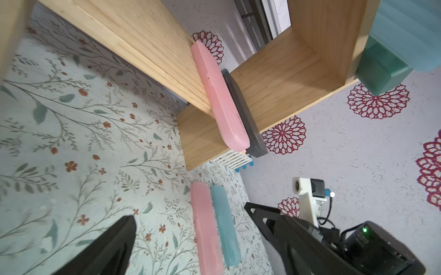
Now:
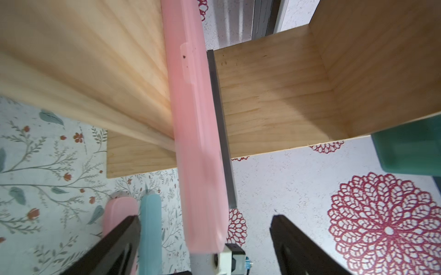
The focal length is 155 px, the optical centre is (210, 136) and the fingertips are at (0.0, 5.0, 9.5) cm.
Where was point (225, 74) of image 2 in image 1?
[242, 81]
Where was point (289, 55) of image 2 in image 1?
[282, 50]
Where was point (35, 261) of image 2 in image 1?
[165, 204]
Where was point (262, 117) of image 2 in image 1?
[274, 97]
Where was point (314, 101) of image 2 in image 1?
[309, 71]
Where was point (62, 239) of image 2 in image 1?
[173, 198]
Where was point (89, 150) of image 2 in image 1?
[175, 153]
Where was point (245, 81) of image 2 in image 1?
[256, 80]
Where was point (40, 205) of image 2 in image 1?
[161, 178]
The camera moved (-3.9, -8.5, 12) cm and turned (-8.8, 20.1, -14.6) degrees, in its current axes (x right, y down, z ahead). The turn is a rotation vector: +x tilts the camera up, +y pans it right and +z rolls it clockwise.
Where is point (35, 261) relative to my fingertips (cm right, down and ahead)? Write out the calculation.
Same point in image 1: (165, 204)
Lens distortion: small
With the camera's turn undone = (165, 204) rotated by (8.8, -20.1, 14.6) degrees = (85, 165)
Disparity in y = 165 - 261 = -96 px
Pixels from centre = 165 - 136 = 29 px
Depth = (focal length * move down - pixels from centre * move ahead) / disparity = (155 * (-8.5) - 29 * 12) / (-96) = (-1317.5 - 348) / (-96) = -1665.5 / (-96) = 17.3 cm
Right of the camera: about -19.7 cm
Down from the camera: about 13.3 cm
Offset = (right, down, depth) - fingertips = (-19.7, 13.3, 17.3) - (0.0, 5.0, 9.5) = (-19.7, 8.3, 7.8) cm
Would the fingertips close on that exact spot? no
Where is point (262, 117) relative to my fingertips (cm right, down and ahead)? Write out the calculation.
Same point in image 1: (274, 97)
Lens distortion: small
With the camera's turn undone = (274, 97) rotated by (8.8, -20.1, 14.6) degrees = (228, 85)
Disparity in x = 228 - 262 = -34 px
Pixels from centre = 228 - 210 = 18 px
Depth = (focal length * move right - pixels from centre * move ahead) / disparity = (155 * (-3.9) - 18 * 12) / (-34) = (-604.5 - 216) / (-34) = -820.5 / (-34) = 24.1 cm
Right of the camera: about 8.2 cm
Down from the camera: about -2.7 cm
Offset = (right, down, depth) - fingertips = (8.2, -2.7, 24.1) - (0.0, 5.0, 9.5) = (8.2, -7.7, 14.6) cm
Would the fingertips close on that exact spot? no
